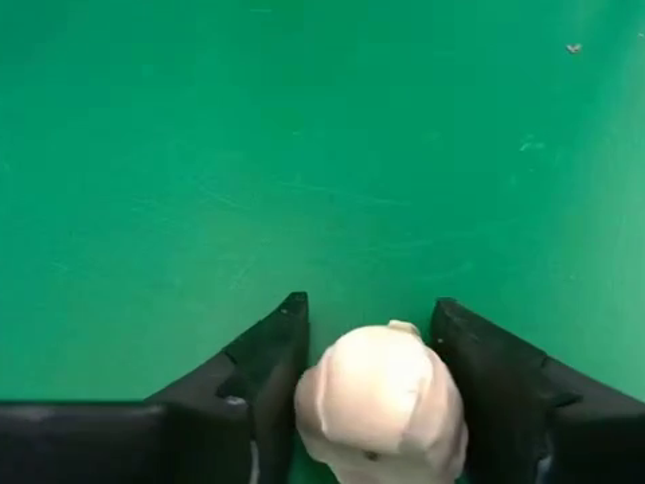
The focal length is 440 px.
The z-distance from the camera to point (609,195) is 13 cm.
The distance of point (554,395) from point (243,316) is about 7 cm.
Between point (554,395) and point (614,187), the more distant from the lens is point (614,187).
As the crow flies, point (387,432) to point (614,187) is 11 cm.
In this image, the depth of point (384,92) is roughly 15 cm.
